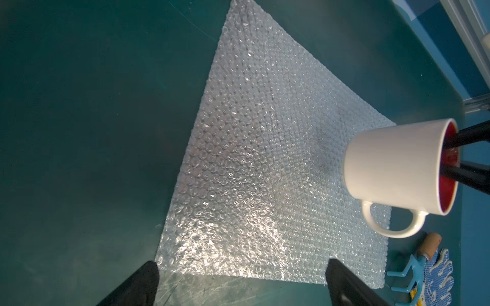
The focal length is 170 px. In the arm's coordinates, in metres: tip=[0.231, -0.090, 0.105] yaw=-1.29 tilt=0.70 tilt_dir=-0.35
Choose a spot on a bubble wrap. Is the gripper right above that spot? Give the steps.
Bubble wrap: at (265, 158)
Going straight down, the gripper lands at: (203, 216)
Offset right in the image ≈ 0.075 m
Offset up in the image ≈ 0.058 m
Image right, in the arm's axes = (cos(yaw), sin(yaw)) = (cos(-1.29), sin(-1.29)) = (0.277, -0.961)
Image up, in the arm's axes = (-sin(yaw), cos(yaw)) = (0.961, 0.277)
Move = offset right · image right + offset up · image up = 0.075 · (0.277, -0.961) + 0.058 · (0.961, 0.277) = (0.077, -0.056) m
Target = tip + move = (0.231, -0.090) + (0.077, -0.056) = (0.308, -0.146) m
Length of the move = √(0.077² + (-0.056)²) = 0.095 m
Lined up (within 0.02 m)? 0.095 ≥ 0.02, so no
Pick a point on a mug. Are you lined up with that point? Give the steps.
Mug: at (392, 169)
Going straight down, the gripper lands at: (203, 216)
Offset right in the image ≈ 0.146 m
Offset up in the image ≈ 0.044 m
Image right, in the arm's axes = (cos(yaw), sin(yaw)) = (cos(-1.29), sin(-1.29)) = (0.277, -0.961)
Image up, in the arm's axes = (-sin(yaw), cos(yaw)) = (0.961, 0.277)
Move = offset right · image right + offset up · image up = 0.146 · (0.277, -0.961) + 0.044 · (0.961, 0.277) = (0.083, -0.128) m
Target = tip + move = (0.231, -0.090) + (0.083, -0.128) = (0.314, -0.218) m
Length of the move = √(0.083² + (-0.128)²) = 0.153 m
Lined up (within 0.02 m)? 0.153 ≥ 0.02, so no
